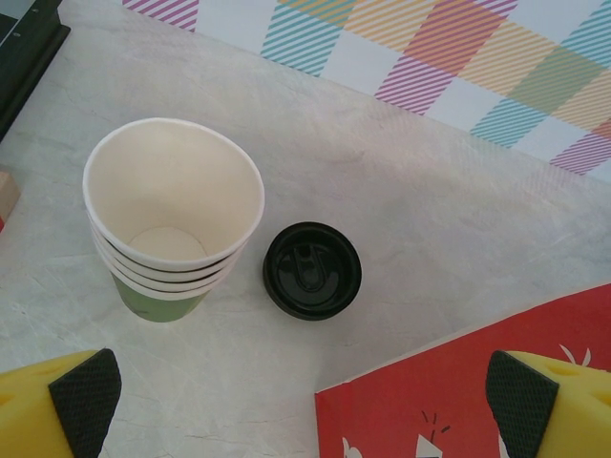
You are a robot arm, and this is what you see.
Measured across, the lid at x=312, y=274 comes to 8.8 cm.
The camera depth at the lid at x=312, y=274 is 35.5 cm.
